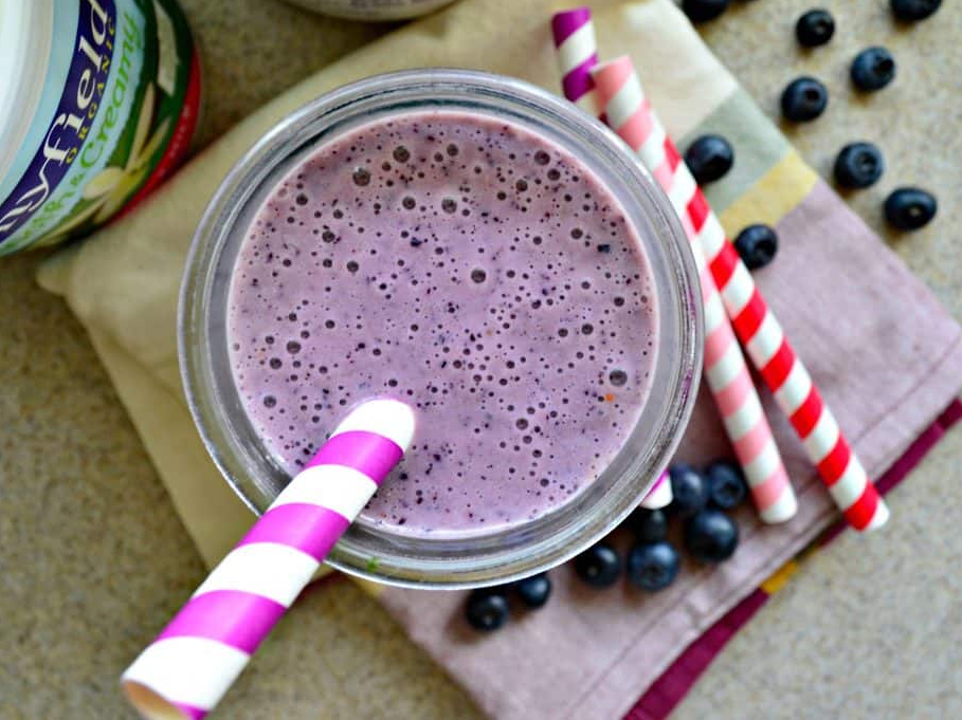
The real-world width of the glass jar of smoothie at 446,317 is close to eighty-five millimetres.
